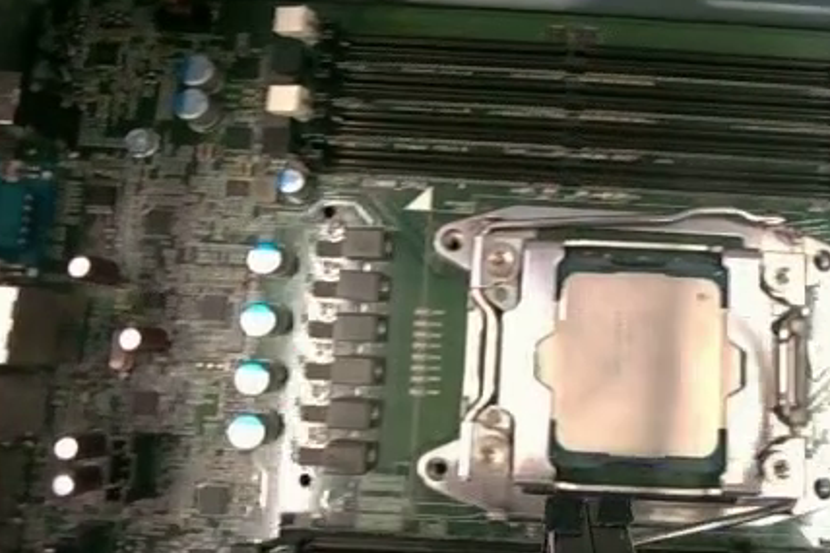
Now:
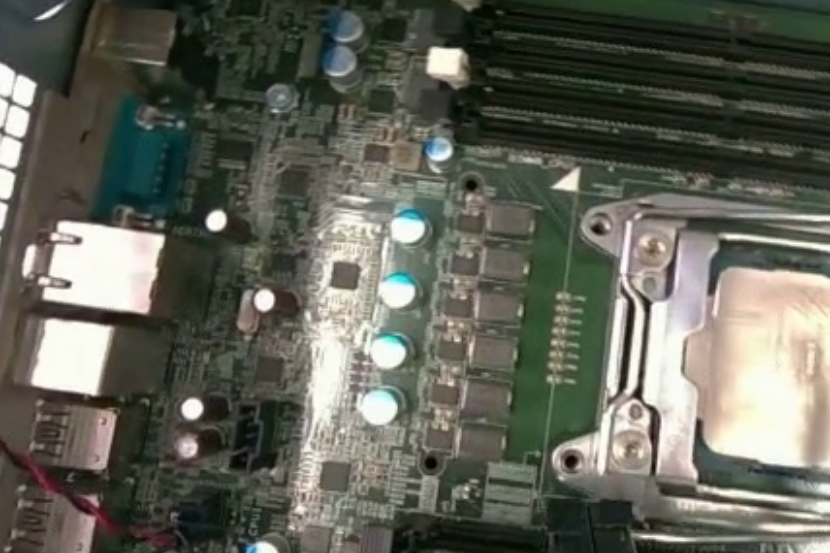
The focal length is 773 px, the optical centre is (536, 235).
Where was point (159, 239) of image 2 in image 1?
[14, 291]
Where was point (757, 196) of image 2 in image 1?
[603, 202]
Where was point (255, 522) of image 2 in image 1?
[139, 551]
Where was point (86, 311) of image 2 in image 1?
out of view
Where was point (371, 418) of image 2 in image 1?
[239, 442]
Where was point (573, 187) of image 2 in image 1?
[426, 206]
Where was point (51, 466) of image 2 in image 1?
out of view
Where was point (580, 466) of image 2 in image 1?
[446, 472]
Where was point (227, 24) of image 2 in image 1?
[86, 74]
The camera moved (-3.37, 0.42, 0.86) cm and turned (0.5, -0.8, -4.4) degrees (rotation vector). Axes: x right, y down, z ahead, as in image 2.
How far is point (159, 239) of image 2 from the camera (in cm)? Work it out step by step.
Match in image 1: (14, 291)
Lens distortion: small
Without the rotation = (14, 291) rotated by (-0.5, 0.8, 4.4) degrees = (26, 258)
Disparity in x = 26 - 159 = -133 px
Pixels from centre = 26 - 536 = -510 px
Depth = (focal length × move right - pixels from centre × move ahead) / disparity = (773 × (-3.37) - (-510) × 0.86) / (-133) = (-2605.01 - (-438.6)) / (-133) = -2166.41 / (-133) = 16.3 cm
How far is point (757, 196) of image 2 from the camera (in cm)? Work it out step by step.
Match in image 1: (603, 202)
Lens distortion: small
Without the rotation = (603, 202) rotated by (-0.5, 0.8, 4.4) degrees = (616, 214)
Disparity in x = 616 - 757 = -141 px
Pixels from centre = 616 - 536 = 80 px
Depth = (focal length × move right - pixels from centre × move ahead) / disparity = (773 × (-3.37) - 80 × 0.86) / (-141) = (-2605.01 - 68.8) / (-141) = -2673.81 / (-141) = 19.0 cm
